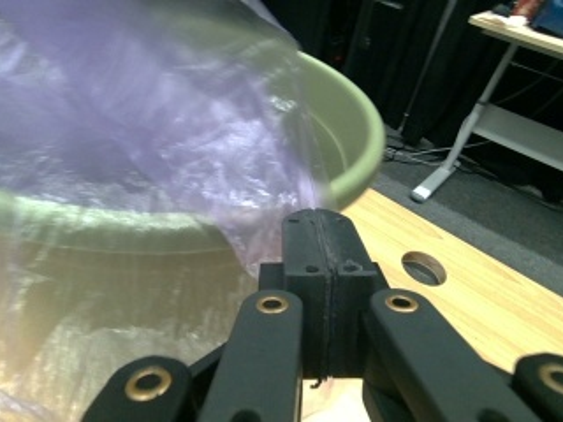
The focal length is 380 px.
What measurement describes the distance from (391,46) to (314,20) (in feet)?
2.206

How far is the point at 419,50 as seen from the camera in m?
1.904

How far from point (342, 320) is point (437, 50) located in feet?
6.757

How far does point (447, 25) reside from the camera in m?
1.759

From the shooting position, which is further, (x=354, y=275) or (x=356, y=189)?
(x=356, y=189)

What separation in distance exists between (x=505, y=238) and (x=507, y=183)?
48.0 centimetres

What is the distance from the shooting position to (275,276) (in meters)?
0.086

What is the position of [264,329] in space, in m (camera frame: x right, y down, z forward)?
(-0.003, 0.019, 0.063)

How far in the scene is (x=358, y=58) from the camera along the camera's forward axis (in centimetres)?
149.9

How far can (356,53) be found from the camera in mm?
1484

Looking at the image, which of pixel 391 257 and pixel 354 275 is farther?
pixel 391 257

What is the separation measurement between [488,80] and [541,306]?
5.400ft

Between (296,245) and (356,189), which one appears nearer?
(296,245)

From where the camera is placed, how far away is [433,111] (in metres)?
1.969

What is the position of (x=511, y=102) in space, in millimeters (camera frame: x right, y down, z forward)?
(1046, -493, 1734)

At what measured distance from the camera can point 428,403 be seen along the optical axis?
1.91 inches

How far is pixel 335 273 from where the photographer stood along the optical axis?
0.262 ft
